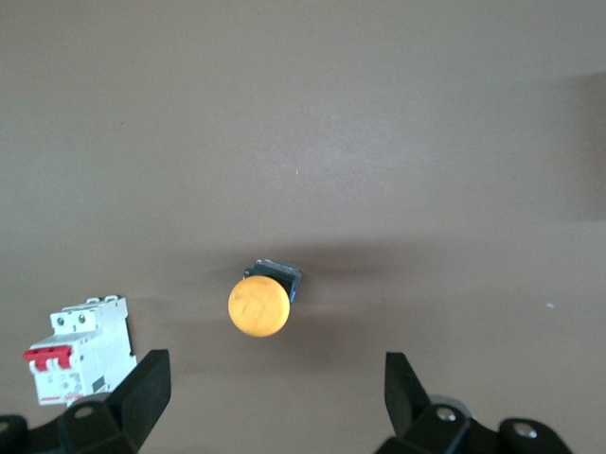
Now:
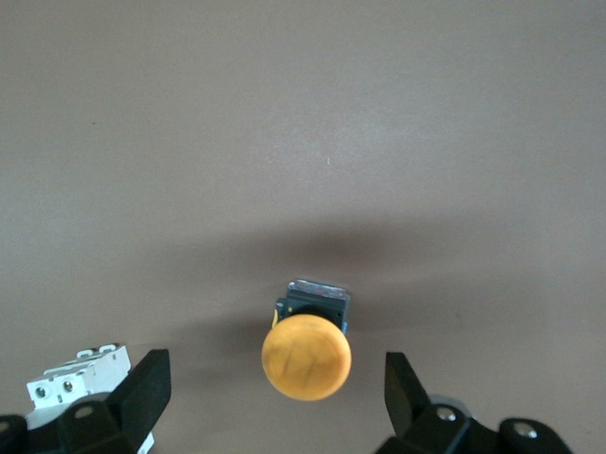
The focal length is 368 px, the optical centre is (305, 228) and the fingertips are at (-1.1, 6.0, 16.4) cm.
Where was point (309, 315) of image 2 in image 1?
[264, 277]
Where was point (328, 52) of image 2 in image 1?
[305, 91]
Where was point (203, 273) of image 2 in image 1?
[192, 247]
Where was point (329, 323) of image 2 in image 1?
[278, 284]
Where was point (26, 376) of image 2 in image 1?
[50, 309]
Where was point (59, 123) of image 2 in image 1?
[94, 119]
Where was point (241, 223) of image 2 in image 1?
[226, 212]
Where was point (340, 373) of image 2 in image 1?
[280, 317]
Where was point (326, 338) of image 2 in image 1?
[273, 292]
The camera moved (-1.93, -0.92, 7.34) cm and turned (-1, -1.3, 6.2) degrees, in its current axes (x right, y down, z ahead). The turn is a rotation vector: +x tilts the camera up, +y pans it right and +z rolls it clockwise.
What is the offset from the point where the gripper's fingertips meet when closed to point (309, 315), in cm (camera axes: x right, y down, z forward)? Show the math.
Match in image 1: (264, 277)
Lens distortion: small
Without the rotation = (264, 277) rotated by (1, 1.3, -6.2) degrees = (278, 274)
Shift in y = 274 - 315 = -41 px
Pixels from centre = 274 - 228 = 46 px
Depth = (focal length * move down - pixels from centre * move ahead) / shift = (368 * (-0.92) - 46 * 7.34) / (-41) = (-338.56 - 337.64) / (-41) = -676.2 / (-41) = 16.5 cm
Right of the camera = (x - centre x) * depth / focal length = (309 - 305) * 16.5 / 368 = 0.2 cm
Down from the camera = (y - centre y) * depth / focal length = (315 - 228) * 16.5 / 368 = 3.9 cm
Offset = (right, down, depth) - fingertips = (0.2, 3.9, 16.5) - (-1.1, 6.0, 16.4) = (1.3, -2.1, 0.1) cm
Between the fingers? no
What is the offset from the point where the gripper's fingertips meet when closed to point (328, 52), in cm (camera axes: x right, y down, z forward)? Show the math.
Match in image 1: (305, 91)
Lens distortion: small
Without the rotation = (305, 91) rotated by (1, 1.3, -6.2) degrees = (298, 84)
Shift in y = 84 - 52 = 32 px
Pixels from centre = 84 - 228 = -144 px
Depth = (focal length * move down - pixels from centre * move ahead) / shift = (368 * (-0.92) - (-144) * 7.34) / 32 = (-338.56 - (-1056.96)) / 32 = 718.4 / 32 = 22.4 cm
Right of the camera = (x - centre x) * depth / focal length = (328 - 305) * 22.4 / 368 = 1.4 cm
Down from the camera = (y - centre y) * depth / focal length = (52 - 228) * 22.4 / 368 = -10.7 cm
Offset = (right, down, depth) - fingertips = (1.4, -10.7, 22.4) - (-1.1, 6.0, 16.4) = (2.5, -16.7, 6.0) cm
Between the fingers? no
